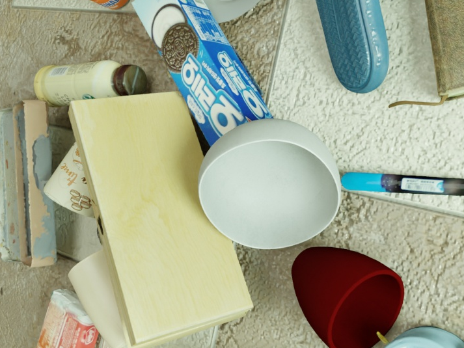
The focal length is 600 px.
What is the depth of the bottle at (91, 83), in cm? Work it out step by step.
Edge pixels: (33, 87), (146, 77)
True span ≈ 14.5 cm
Apparent span = √((146 − 33)² + (87 − 77)²) = 113 px
Distance = focal length × true span ÷ apparent span = 600 × 14.5 ÷ 113 = 77.0 cm
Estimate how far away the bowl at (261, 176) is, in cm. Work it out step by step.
Edge pixels: (197, 186), (341, 186)
True span ≈ 13.9 cm
Apparent span = 341 − 197 = 144 px
Distance = focal length × true span ÷ apparent span = 600 × 13.9 ÷ 144 = 57.9 cm
